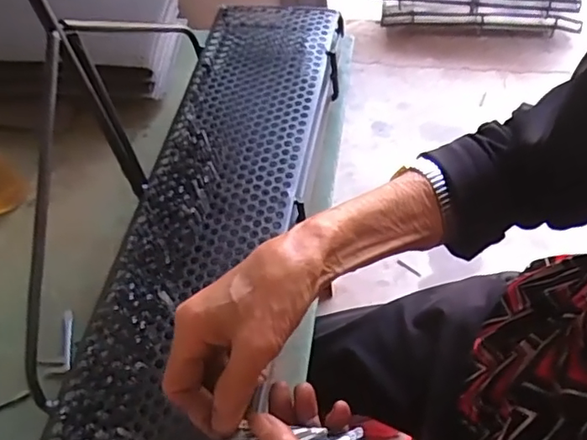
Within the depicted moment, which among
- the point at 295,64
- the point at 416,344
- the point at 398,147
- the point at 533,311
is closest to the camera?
the point at 533,311

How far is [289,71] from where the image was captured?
606 millimetres

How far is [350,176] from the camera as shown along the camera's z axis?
1381 mm

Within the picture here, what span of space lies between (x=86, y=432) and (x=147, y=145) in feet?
1.281

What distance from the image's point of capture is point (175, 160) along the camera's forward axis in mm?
526

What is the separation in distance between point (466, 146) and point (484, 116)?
127.0 cm

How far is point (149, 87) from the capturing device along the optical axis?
69.2 centimetres

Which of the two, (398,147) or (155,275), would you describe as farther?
(398,147)

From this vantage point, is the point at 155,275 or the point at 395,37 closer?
the point at 155,275

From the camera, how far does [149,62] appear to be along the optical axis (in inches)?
26.47

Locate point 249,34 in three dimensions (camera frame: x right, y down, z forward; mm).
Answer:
(-45, -206, 649)

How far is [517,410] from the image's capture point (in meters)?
0.367

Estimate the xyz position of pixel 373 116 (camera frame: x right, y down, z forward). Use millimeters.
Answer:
(231, -289, 1570)

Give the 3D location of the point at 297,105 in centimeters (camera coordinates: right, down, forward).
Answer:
(0.7, -11.4, 57.3)

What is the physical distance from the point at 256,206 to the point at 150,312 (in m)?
0.129

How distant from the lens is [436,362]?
50.9 centimetres

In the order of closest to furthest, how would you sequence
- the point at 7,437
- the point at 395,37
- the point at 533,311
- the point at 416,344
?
the point at 533,311 < the point at 7,437 < the point at 416,344 < the point at 395,37

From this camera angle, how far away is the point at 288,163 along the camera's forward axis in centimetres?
52.2

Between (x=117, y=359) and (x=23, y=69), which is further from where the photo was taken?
(x=23, y=69)

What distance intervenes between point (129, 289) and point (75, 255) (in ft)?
0.526

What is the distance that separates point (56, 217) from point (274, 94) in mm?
261

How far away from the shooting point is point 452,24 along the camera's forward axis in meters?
1.719

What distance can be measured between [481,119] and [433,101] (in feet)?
0.487
